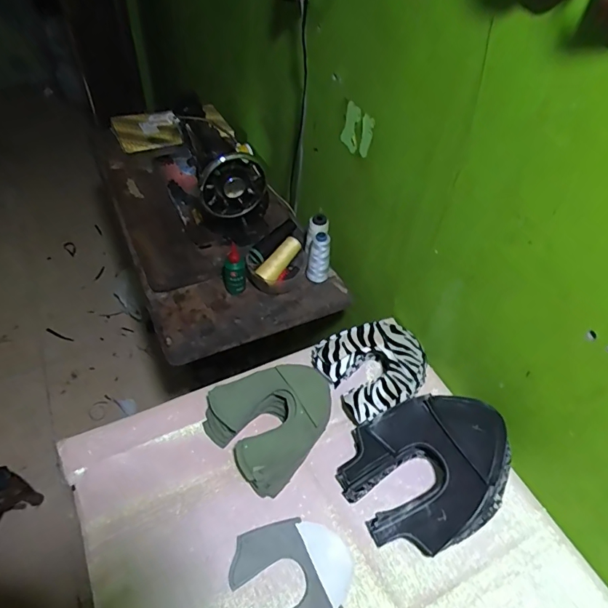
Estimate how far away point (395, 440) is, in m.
0.606
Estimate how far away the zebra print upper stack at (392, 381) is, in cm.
78.0
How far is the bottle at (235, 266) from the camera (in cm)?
88.7
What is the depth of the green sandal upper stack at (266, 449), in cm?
70.5
